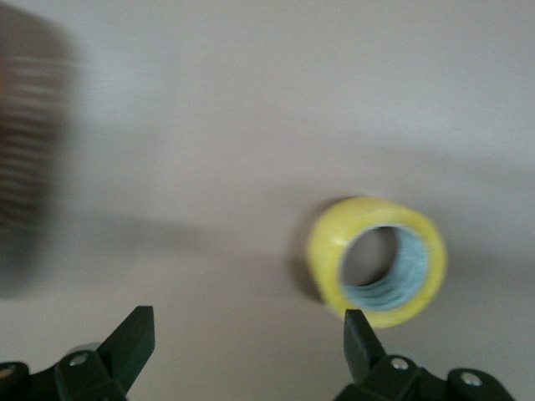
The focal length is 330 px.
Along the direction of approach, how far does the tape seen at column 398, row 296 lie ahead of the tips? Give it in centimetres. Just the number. 12.1
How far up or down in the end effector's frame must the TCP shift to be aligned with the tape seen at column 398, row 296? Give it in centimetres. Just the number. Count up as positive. -3.1
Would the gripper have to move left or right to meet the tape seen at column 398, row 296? right
